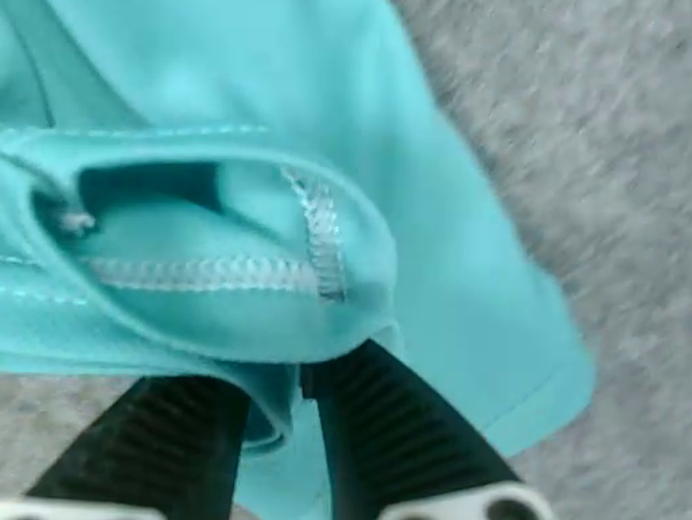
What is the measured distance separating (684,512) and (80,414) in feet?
0.673

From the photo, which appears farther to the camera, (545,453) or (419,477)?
(545,453)

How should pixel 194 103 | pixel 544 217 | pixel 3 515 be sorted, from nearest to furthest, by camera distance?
pixel 3 515 → pixel 194 103 → pixel 544 217

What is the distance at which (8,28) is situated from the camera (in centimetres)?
12.3

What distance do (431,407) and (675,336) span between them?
123 mm

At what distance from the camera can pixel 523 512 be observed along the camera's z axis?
0.265 ft

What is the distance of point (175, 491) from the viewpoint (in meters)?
0.084

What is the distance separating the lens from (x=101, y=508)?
0.251ft

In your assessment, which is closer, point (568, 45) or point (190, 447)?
point (190, 447)

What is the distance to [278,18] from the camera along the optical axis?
0.421ft

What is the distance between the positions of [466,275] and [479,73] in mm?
51

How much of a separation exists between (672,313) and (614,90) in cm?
7.2

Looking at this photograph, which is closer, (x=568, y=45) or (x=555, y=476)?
(x=568, y=45)

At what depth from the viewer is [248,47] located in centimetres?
12.9

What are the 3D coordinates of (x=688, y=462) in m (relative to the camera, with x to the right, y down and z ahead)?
(0.114, 0.067, 0.211)

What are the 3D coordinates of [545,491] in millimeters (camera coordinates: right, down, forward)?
(67, 77, 211)

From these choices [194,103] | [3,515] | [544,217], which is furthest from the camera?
[544,217]

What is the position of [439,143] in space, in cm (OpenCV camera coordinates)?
(2.2, -2.7, 14.4)

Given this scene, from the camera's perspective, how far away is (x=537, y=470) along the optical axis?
20.7cm

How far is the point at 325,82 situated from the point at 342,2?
1.7cm

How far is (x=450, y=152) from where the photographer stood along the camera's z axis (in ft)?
0.476

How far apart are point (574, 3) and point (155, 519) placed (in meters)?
0.141

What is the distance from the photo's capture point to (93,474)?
0.083 meters
